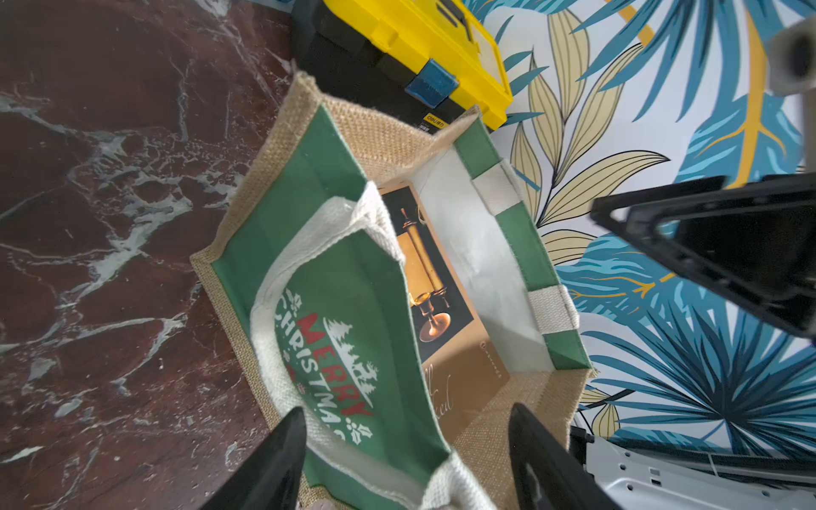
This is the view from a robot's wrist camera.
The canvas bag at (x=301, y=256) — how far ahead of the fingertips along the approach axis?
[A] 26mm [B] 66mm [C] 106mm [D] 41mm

B

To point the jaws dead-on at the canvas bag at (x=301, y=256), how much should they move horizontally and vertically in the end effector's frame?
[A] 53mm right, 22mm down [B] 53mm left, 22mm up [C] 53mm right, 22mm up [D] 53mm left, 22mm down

B

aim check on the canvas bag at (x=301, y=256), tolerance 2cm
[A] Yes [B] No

B

